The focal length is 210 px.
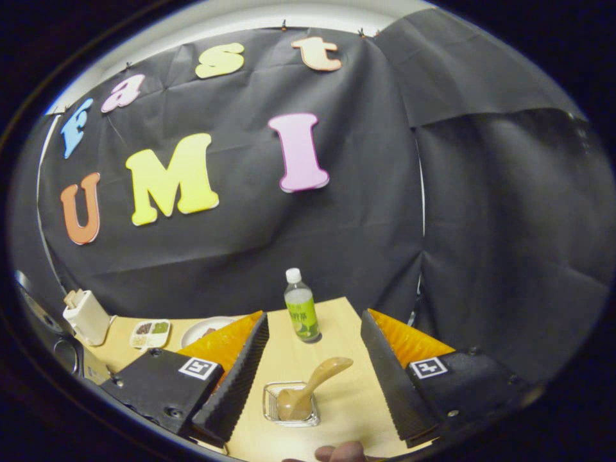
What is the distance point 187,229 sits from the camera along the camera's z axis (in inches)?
25.22

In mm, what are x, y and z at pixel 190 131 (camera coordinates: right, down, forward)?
(-432, -413, 580)

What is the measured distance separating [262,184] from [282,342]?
55.1 centimetres

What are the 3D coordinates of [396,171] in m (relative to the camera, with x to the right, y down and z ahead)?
(0.348, -0.267, 0.727)

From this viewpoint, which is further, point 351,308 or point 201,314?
point 201,314

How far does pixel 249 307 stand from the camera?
2.414ft

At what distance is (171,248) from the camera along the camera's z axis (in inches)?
24.83

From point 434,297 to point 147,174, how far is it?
1.296m

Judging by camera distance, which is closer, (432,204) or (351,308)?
(351,308)

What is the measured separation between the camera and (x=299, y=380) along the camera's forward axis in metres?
0.317

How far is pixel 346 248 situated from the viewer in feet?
2.478

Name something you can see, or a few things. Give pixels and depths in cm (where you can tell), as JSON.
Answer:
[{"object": "small sectioned dish", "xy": [151, 328], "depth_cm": 46.9}, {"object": "wooden spoon", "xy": [312, 387]}, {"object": "white container", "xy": [87, 314]}, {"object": "clear chopstick holder", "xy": [272, 405]}, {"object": "green bottle", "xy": [301, 314], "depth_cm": 41.1}]

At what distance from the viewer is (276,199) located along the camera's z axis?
685 mm

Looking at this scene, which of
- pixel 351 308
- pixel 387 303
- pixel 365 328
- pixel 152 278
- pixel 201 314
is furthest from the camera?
pixel 387 303

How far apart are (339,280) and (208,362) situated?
0.744 m

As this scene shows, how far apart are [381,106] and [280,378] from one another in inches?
42.53

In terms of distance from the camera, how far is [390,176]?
0.731 meters

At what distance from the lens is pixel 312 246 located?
2.413 feet
